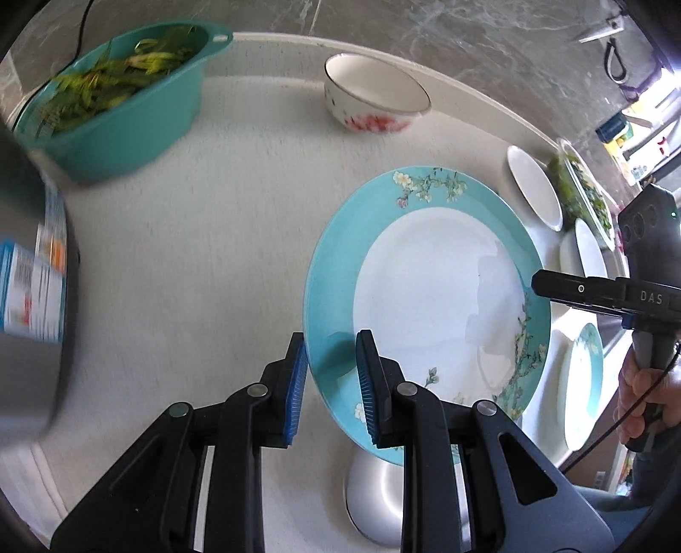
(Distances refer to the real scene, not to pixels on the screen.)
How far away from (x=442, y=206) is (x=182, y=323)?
0.652ft

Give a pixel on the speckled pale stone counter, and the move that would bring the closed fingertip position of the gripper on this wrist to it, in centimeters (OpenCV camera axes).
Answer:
[192, 255], offset (-11.5, -5.4, 6.4)

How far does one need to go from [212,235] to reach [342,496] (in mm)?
244

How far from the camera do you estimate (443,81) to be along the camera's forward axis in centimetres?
27.4

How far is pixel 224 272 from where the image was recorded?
0.199m

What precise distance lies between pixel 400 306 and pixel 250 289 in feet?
0.395

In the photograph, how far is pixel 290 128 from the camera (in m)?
0.260

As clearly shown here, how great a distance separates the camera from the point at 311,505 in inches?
6.01

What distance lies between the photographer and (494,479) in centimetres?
4.0

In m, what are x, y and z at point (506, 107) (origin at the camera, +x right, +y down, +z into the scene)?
(0.301, -0.298, 0.315)

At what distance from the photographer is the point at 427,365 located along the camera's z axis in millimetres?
133

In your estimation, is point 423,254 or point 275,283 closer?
point 423,254

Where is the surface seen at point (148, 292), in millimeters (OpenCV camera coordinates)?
(-148, 10, 175)

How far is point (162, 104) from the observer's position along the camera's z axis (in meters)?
0.143

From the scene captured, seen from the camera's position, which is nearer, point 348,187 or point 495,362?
point 495,362

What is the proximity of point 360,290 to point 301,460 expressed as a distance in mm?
141

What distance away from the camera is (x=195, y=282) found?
189 millimetres
